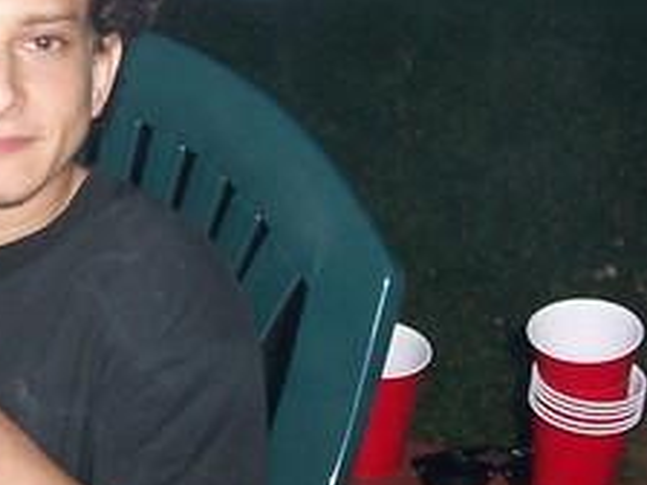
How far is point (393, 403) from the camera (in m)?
1.754
